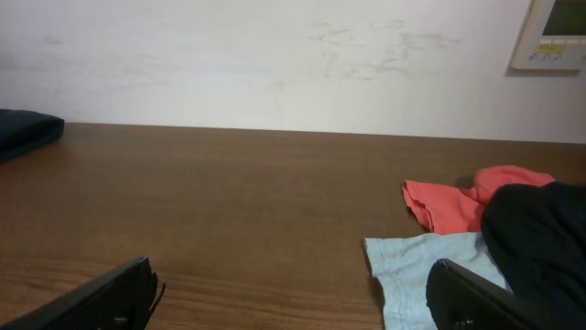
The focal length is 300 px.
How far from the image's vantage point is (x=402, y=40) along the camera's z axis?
1.708 ft

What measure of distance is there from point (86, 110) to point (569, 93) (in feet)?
3.160

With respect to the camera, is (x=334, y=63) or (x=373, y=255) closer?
(x=373, y=255)

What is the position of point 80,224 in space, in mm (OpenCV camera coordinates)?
(-266, 76, 372)

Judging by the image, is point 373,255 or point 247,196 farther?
point 247,196

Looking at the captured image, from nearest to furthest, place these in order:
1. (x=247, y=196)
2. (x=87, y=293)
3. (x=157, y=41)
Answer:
(x=87, y=293)
(x=247, y=196)
(x=157, y=41)

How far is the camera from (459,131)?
0.589 meters

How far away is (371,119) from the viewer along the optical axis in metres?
0.597

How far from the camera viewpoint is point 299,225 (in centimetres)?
37.1

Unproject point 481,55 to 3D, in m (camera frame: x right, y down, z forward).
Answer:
(0.336, -0.191, 0.518)

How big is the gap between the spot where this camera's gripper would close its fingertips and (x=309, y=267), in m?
0.230

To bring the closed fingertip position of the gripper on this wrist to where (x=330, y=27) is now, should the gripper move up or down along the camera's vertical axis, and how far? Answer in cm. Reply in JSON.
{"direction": "up", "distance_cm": 27.6}

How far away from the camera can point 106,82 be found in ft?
2.019

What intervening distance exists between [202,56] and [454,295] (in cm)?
58.6

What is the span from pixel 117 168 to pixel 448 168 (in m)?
0.549

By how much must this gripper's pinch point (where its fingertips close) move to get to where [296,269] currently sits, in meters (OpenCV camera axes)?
(0.006, 0.076, 0.215)

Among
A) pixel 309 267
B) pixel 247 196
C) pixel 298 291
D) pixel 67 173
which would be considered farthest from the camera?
pixel 67 173

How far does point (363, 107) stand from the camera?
587 millimetres

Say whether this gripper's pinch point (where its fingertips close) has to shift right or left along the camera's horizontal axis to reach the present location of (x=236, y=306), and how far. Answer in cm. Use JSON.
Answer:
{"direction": "left", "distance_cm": 4.9}

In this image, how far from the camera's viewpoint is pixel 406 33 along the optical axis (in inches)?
20.25

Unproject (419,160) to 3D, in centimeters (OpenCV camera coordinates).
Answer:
(22.3, -0.5, 51.1)

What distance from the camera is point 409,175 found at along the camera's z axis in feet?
1.549

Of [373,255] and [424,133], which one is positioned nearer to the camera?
[373,255]

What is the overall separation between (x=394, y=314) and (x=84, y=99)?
713 millimetres

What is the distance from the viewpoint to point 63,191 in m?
0.437

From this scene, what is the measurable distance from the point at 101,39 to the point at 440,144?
0.689 m

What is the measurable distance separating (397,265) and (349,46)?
1.282 feet
